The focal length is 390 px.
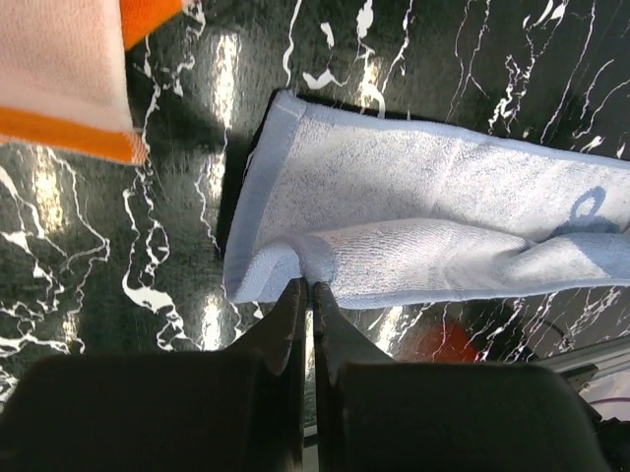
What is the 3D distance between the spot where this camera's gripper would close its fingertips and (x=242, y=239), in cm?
8.3

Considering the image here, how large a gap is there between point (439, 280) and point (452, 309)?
0.101m

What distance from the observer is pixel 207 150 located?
0.186 metres

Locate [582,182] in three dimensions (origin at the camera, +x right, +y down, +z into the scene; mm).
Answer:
(223, -48, 319)

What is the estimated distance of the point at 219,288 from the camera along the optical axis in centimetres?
23.5

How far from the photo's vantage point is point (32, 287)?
189mm

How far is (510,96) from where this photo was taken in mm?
241

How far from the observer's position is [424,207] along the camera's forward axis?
26.7 cm

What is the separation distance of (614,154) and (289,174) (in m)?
0.288

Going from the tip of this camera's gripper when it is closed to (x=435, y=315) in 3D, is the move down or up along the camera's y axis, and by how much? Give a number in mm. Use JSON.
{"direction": "down", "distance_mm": 49}

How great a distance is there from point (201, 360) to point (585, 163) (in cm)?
35.9

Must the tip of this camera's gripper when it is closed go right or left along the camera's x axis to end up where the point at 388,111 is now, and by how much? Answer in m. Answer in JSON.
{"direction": "right", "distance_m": 0.042}

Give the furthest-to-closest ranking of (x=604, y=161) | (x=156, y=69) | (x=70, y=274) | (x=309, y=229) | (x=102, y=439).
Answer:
1. (x=604, y=161)
2. (x=309, y=229)
3. (x=70, y=274)
4. (x=156, y=69)
5. (x=102, y=439)

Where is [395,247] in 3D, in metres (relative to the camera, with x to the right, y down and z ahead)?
(0.048, 0.005, 0.233)

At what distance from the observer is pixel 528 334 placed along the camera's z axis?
45.0 cm

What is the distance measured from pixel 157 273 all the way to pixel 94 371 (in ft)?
0.632

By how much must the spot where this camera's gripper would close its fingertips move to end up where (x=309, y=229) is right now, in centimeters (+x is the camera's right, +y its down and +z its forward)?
(-0.2, -2.6, 8.9)

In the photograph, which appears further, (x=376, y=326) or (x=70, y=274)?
(x=70, y=274)

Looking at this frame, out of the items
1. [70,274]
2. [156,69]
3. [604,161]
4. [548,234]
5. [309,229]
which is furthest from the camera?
[548,234]

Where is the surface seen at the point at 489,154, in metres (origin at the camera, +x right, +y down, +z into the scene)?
(0.118, -0.058, 0.260)

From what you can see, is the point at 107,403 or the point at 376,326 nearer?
the point at 107,403

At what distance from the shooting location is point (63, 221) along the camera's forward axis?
0.584ft

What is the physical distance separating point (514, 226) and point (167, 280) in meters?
0.272

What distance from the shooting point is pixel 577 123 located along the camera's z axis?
0.916ft

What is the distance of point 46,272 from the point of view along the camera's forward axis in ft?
0.617

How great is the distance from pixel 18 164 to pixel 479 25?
0.234 meters
